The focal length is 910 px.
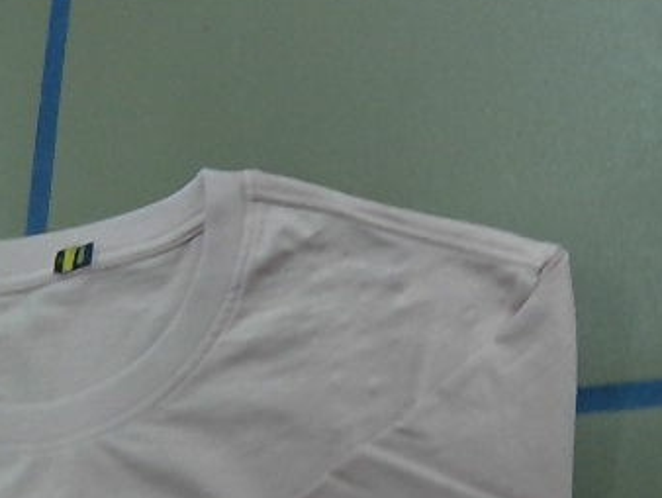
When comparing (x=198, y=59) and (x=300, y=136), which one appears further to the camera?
(x=198, y=59)

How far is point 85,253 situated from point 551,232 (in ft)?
0.629

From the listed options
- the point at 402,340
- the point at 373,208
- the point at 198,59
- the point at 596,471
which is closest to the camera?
the point at 596,471

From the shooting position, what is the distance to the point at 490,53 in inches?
14.99

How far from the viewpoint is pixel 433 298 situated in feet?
1.101

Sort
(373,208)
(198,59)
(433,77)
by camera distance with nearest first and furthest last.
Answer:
(373,208)
(433,77)
(198,59)

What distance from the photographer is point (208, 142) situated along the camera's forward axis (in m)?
0.399

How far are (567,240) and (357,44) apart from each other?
13.1 cm

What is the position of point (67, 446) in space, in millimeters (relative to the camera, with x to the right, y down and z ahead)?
(-101, 76, 355)

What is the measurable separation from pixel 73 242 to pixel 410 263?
0.148 metres

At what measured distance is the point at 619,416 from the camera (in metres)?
0.305

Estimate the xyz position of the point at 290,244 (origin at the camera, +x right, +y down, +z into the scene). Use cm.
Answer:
(-1.6, -0.2, 36.3)

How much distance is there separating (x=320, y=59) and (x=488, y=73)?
7.5cm

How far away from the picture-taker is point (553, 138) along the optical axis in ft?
1.171

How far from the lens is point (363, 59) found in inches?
15.59

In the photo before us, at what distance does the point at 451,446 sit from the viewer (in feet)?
1.015

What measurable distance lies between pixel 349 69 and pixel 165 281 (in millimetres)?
119

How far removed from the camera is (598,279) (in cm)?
32.8

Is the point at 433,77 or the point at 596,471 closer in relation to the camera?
the point at 596,471

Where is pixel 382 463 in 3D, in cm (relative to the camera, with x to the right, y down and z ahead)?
(1.8, 7.6, 31.5)

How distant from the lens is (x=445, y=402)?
0.316 metres

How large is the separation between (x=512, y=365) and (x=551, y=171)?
3.33 inches

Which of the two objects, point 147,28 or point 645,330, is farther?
point 147,28
